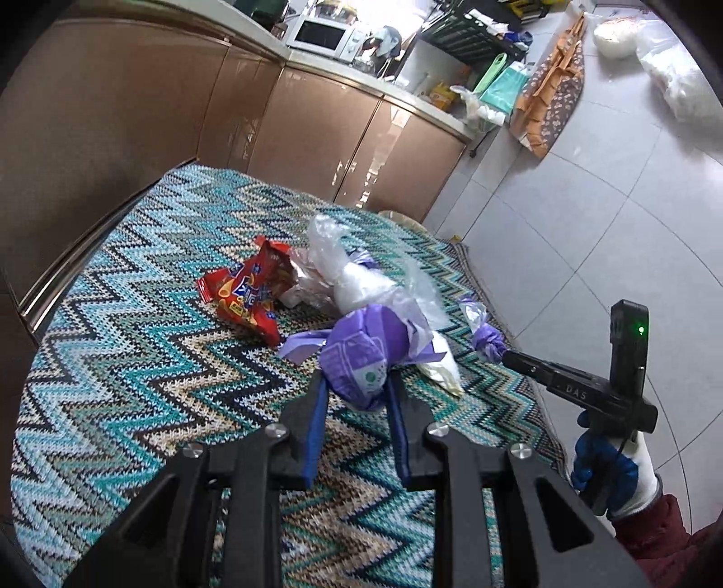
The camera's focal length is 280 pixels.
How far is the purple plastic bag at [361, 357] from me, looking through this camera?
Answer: 109 mm
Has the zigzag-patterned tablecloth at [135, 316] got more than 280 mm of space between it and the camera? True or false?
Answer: false
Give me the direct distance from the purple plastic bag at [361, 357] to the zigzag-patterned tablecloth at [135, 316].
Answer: 193 mm
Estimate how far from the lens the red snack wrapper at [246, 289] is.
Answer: 212 mm
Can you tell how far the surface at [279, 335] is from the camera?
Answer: 225 mm
